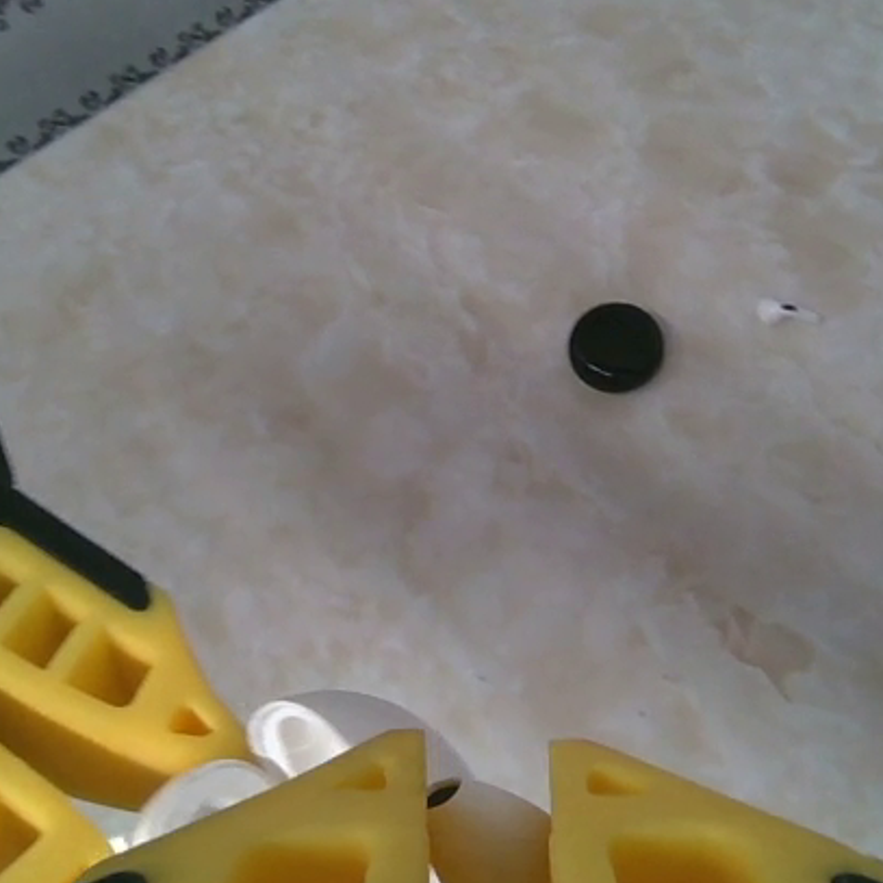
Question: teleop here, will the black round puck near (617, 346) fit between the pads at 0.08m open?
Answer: yes

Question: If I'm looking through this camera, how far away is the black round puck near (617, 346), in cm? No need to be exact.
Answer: about 43cm

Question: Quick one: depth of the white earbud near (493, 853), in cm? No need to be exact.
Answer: about 9cm

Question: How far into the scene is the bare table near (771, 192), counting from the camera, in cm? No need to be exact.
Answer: about 49cm

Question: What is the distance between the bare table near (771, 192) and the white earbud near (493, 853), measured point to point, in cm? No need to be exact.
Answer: about 47cm

